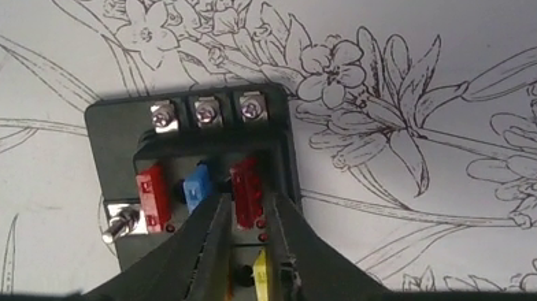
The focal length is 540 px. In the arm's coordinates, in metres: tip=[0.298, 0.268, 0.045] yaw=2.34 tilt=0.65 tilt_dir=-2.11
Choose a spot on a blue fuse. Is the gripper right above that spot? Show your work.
Blue fuse: pixel (197, 185)
Going straight down, the gripper lands at: (241, 195)
Error right in the image ~ -0.013 m
Error up in the image ~ 0.003 m
Image right, in the arm's axes = (cos(yaw), sin(yaw)) = (cos(2.34), sin(2.34)) = (-0.696, 0.718)
Image up, in the arm's axes = (-sin(yaw), cos(yaw)) = (-0.718, -0.696)
Move = error right * image right + error up * image up = -0.013 * (-0.696, 0.718) + 0.003 * (-0.718, -0.696) = (0.007, -0.011) m
New position = tip + move = (0.298, 0.268) + (0.007, -0.011) = (0.305, 0.257) m
Distance to move = sqrt(0.007**2 + (-0.011)**2) = 0.013 m
Lined up (within 0.02 m)? 0.013 < 0.02, so yes
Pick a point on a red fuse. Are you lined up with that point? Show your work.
Red fuse: pixel (151, 179)
Going straight down, the gripper lands at: (241, 195)
Error right in the image ~ -0.028 m
Error up in the image ~ 0.003 m
Image right, in the arm's axes = (cos(yaw), sin(yaw)) = (cos(2.34), sin(2.34)) = (-0.696, 0.718)
Image up, in the arm's axes = (-sin(yaw), cos(yaw)) = (-0.718, -0.696)
Move = error right * image right + error up * image up = -0.028 * (-0.696, 0.718) + 0.003 * (-0.718, -0.696) = (0.017, -0.022) m
New position = tip + move = (0.298, 0.268) + (0.017, -0.022) = (0.315, 0.246) m
Distance to move = sqrt(0.017**2 + (-0.022)**2) = 0.028 m
Lined up (within 0.02 m)? 0.028 >= 0.02, so no
